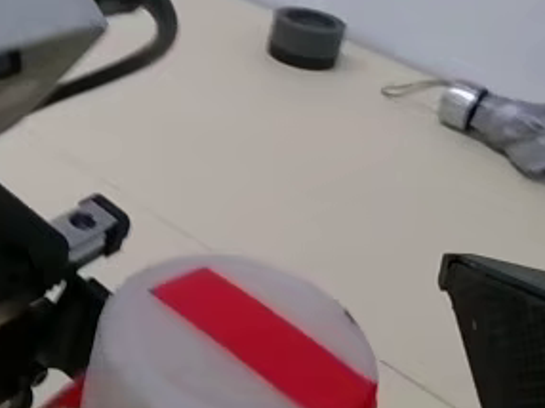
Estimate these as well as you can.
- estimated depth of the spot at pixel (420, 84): 70.3 centimeters
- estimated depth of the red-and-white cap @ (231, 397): 9.4 centimeters
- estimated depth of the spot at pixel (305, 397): 9.7 centimeters
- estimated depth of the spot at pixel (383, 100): 66.5 centimeters
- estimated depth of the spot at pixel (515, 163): 59.8 centimeters
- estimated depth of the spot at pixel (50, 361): 17.2 centimeters
